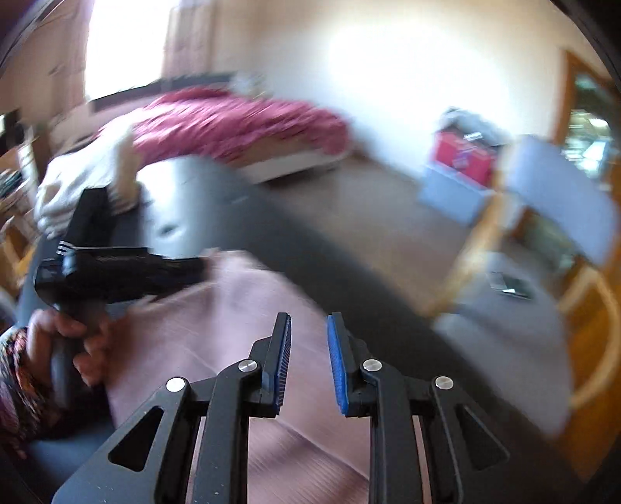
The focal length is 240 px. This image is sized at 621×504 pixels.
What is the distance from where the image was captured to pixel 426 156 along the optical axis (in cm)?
203.3

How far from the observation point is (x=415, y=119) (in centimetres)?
192.5

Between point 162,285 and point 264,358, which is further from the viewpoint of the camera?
point 162,285

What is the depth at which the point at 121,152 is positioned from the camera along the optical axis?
1.207 ft

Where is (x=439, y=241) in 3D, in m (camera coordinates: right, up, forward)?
(0.922, 0.124, 1.476)

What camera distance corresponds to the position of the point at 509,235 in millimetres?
1700

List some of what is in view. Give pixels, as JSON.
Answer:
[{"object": "window", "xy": [124, 43]}]

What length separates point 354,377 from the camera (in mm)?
78

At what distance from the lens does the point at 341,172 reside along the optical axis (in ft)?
6.833

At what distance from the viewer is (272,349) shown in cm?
9.1

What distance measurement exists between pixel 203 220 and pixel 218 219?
2.8 cm

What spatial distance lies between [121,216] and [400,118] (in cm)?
253.0

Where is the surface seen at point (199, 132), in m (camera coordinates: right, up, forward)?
(-0.521, 0.617, 0.955)

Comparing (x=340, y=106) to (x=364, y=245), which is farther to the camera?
(x=340, y=106)

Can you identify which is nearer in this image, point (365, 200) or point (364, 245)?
point (364, 245)

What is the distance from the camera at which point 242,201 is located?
17.66 inches

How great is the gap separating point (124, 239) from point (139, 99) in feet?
9.529

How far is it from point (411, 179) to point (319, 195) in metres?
1.237
